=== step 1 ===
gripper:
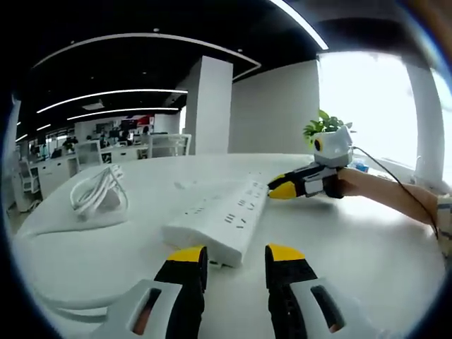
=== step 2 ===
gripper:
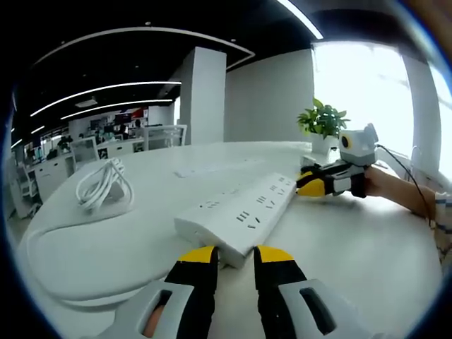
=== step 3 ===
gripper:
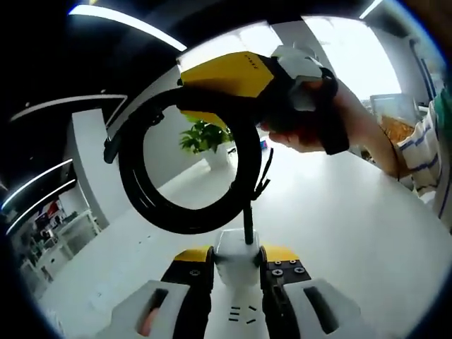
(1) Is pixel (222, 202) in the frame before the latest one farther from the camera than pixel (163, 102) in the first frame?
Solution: no
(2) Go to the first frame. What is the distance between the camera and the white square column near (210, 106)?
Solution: 2.55 m
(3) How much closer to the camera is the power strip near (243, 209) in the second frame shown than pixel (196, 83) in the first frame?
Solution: 2.24 m
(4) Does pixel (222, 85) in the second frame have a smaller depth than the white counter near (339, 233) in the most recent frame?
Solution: no
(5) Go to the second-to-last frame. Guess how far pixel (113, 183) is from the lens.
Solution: 0.20 m
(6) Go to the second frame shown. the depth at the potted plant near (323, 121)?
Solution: 0.76 m
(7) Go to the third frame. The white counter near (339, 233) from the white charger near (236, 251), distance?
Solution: 0.15 m
